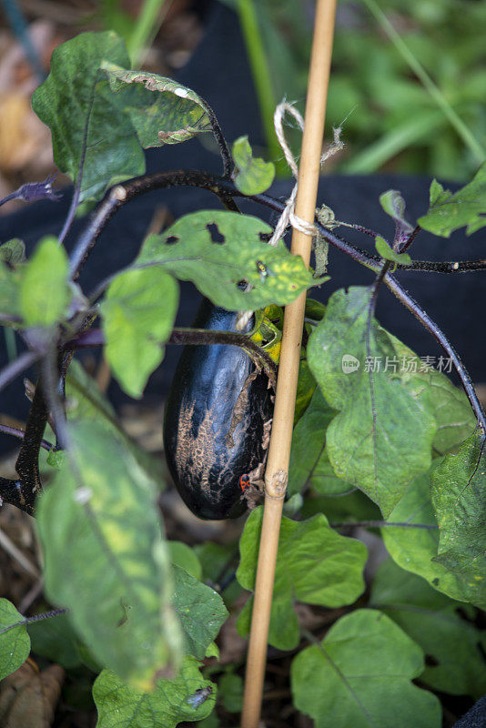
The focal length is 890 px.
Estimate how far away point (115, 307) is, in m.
0.399
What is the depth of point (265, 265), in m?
0.438
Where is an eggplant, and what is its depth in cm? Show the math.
Position in the image: (215, 421)
Edge pixels: (211, 518), (218, 308)
Apparent size = √((218 − 211)² + (518 − 308)²) = 210 px
Physical size ≈ 12.0 cm
Distance = focal length × physical size ÷ apparent size = 890 × 12.0 ÷ 210 = 50.9 cm
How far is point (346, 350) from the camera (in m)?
0.462
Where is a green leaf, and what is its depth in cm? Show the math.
Position in the image: (110, 556)
Edge pixels: (77, 423), (141, 689)
Apparent size = √((141 − 77)² + (689 − 423)²) = 274 px
Physical size ≈ 11.6 cm
Distance = focal length × physical size ÷ apparent size = 890 × 11.6 ÷ 274 = 37.7 cm
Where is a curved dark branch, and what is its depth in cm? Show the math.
Position in the image: (191, 341)
Edge pixels: (69, 339), (268, 354)
Apparent size = √((268 − 69)² + (354 − 339)²) = 200 px
Physical size ≈ 9.6 cm
Distance = focal length × physical size ÷ apparent size = 890 × 9.6 ÷ 200 = 42.7 cm
